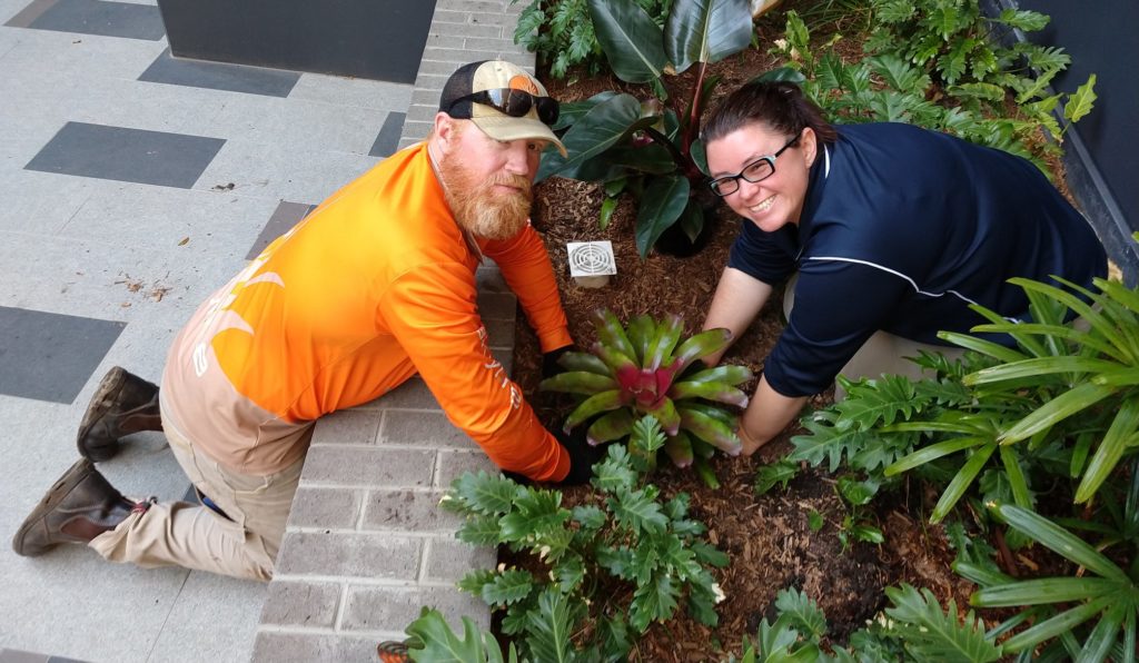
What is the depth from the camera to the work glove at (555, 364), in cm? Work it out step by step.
Edge pixels: (541, 362), (576, 350)
Physical size parallel to the image plane ≈ 11.9 cm
Size in pixels = √((576 - 541)² + (362 - 350)²) = 37 px
Focal length ≈ 730 px
Distance from the camera = focal length · physical size / size in pixels = 730 · 11.9 / 37 = 234.8 cm
